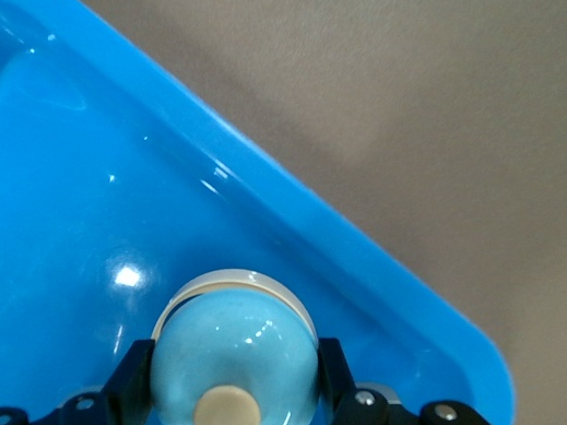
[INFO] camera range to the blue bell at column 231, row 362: 5.0 inches
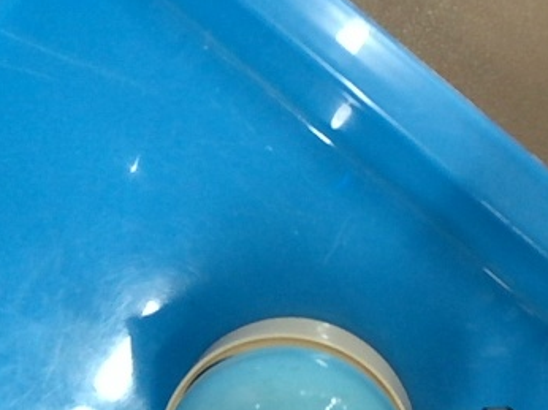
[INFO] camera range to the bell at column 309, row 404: 5.2 inches
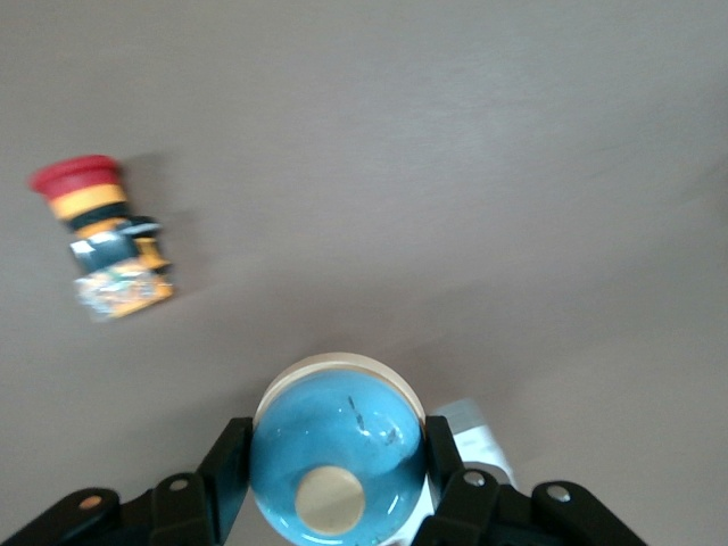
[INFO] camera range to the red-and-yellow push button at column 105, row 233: 8.3 inches
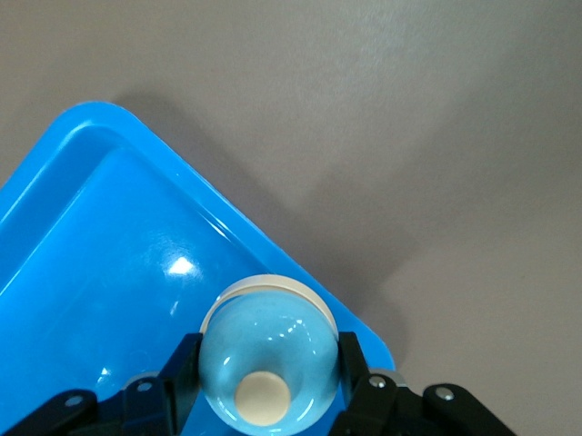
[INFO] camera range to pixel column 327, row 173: 9.2 inches
